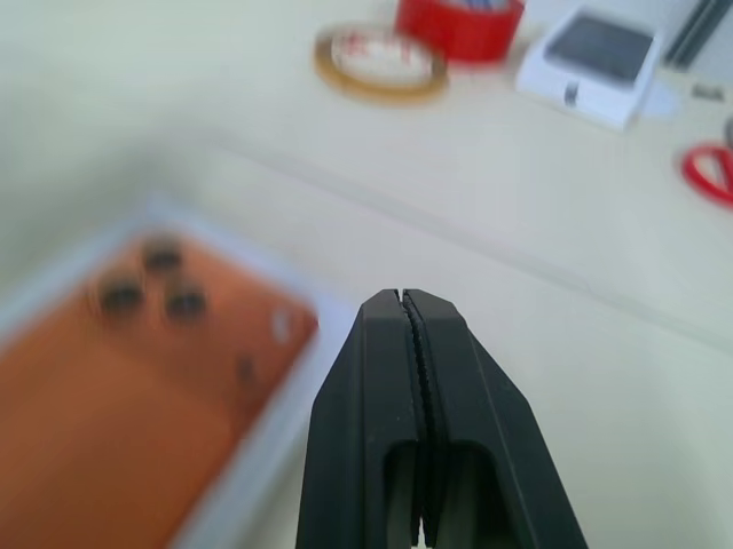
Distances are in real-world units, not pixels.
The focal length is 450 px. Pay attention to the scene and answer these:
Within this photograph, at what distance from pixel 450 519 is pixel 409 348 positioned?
25 mm

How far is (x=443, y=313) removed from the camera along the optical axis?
8.0 cm

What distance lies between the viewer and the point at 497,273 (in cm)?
23.3

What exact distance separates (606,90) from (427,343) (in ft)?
1.27

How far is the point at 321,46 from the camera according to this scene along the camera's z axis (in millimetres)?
374

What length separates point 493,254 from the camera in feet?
0.79

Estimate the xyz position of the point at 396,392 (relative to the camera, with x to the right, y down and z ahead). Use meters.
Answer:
(0.005, 0.017, 0.063)

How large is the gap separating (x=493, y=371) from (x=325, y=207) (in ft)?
0.62

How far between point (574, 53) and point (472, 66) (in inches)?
3.40

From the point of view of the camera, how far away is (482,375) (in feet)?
0.22

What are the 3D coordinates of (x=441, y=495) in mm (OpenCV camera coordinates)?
(11, 31, 62)

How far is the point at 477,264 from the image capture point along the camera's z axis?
0.23m

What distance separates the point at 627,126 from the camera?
367 millimetres

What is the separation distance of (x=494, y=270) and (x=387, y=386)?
0.598ft

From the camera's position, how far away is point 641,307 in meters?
0.23

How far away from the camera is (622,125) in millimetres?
365

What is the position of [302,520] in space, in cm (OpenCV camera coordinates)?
(-0.7, 2.9, 5.3)

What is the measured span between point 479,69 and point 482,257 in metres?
0.24
